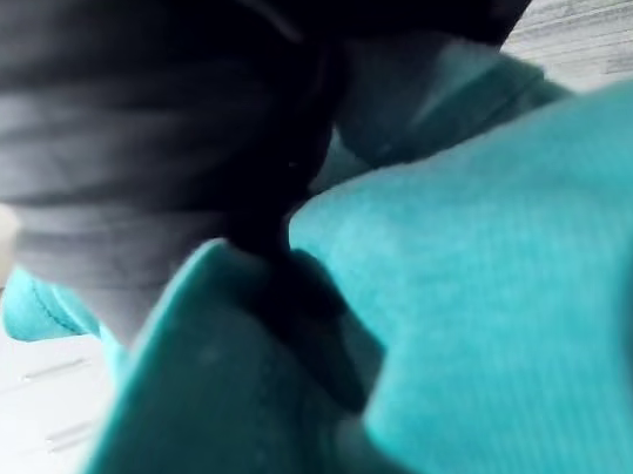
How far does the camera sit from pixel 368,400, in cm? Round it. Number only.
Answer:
6
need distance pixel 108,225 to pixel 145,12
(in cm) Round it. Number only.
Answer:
4
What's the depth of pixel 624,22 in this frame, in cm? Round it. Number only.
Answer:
56
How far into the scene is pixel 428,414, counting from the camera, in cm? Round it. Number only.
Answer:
5
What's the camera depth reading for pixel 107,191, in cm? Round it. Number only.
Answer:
7
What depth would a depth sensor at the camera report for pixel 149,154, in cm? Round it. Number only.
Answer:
7
